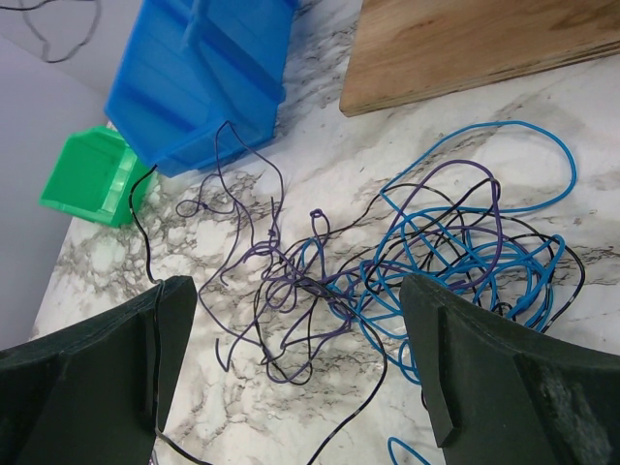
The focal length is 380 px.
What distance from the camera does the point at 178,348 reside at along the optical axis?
5.09 inches

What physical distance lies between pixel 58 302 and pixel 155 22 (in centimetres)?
44.5

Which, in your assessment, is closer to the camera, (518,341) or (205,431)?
(518,341)

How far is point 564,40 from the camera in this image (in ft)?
0.694

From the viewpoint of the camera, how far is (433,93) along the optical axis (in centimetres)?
26.5

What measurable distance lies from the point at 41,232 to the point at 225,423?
2.040 feet

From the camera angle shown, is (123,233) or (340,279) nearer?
(340,279)

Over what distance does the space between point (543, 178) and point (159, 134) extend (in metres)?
0.375

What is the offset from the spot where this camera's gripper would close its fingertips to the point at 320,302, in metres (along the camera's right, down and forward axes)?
(0.011, 0.029, 0.123)

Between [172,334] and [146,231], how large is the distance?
15.68 inches

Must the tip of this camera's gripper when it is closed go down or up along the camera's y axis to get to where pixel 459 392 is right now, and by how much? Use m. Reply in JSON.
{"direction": "down", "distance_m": 0.020}

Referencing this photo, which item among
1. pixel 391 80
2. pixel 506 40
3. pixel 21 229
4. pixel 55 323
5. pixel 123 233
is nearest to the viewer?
pixel 506 40

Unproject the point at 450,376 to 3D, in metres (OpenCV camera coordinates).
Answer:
(0.036, 0.037, 0.100)

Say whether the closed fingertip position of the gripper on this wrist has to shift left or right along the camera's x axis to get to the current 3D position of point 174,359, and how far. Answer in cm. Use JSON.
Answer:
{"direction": "left", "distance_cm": 4.0}

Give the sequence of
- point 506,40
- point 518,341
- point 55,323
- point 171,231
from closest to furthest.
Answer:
point 518,341, point 506,40, point 171,231, point 55,323

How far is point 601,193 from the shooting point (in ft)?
0.611

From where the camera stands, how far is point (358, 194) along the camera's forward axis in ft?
0.932

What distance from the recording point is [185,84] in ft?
1.505

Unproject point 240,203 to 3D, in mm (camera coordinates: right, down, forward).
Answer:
(-70, -30, 371)

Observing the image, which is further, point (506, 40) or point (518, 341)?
point (506, 40)

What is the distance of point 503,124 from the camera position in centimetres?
23.0

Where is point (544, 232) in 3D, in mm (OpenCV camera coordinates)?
(121, -1, 196)

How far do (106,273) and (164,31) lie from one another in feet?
1.058

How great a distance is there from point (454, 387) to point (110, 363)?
0.085 meters

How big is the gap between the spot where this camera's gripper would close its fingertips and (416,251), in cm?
11.5

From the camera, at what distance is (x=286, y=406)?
26.1cm

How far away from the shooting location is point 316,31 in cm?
39.5
